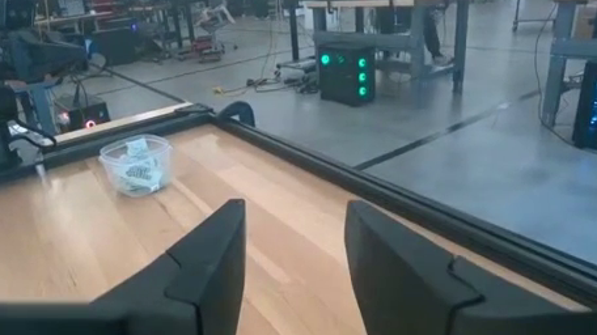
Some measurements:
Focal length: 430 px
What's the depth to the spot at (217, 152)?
0.68 m
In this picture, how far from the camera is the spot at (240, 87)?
3.89 m
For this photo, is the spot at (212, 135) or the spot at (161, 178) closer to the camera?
The spot at (161, 178)
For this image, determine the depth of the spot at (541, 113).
3.06 m
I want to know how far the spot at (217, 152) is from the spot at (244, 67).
3.83 m
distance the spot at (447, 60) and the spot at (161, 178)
3.74 m
